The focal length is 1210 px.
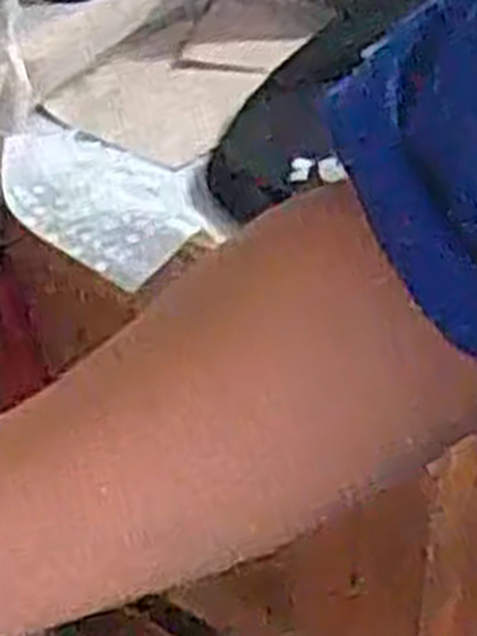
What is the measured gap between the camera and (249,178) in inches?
50.45

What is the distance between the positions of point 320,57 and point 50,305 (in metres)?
0.428

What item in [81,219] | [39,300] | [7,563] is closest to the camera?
[7,563]

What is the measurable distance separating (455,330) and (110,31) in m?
1.114

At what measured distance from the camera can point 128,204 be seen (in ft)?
4.077

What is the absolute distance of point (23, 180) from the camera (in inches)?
49.51

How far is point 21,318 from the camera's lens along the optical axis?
135.0 cm

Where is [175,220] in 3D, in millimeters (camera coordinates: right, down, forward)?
(-65, -99, 1229)

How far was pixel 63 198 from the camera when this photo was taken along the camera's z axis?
49.04 inches

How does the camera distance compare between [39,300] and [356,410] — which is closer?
[356,410]

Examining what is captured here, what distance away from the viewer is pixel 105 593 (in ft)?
1.332

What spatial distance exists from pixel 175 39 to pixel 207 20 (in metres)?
0.067

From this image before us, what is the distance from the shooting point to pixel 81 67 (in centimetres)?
138.0

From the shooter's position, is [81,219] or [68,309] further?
[68,309]

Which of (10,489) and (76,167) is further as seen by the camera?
(76,167)

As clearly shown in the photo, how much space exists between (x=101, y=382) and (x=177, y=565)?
0.065m

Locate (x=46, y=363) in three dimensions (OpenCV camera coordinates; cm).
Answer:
(-22.1, 5.1, 139.5)

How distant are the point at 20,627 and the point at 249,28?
125.5 cm

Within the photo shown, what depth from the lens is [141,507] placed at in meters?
0.398

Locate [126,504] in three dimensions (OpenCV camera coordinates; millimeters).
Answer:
(-36, 59, 397)

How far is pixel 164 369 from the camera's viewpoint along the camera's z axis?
15.75 inches

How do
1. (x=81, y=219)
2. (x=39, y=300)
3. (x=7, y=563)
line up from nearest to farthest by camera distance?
(x=7, y=563) < (x=81, y=219) < (x=39, y=300)

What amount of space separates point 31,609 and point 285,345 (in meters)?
0.119
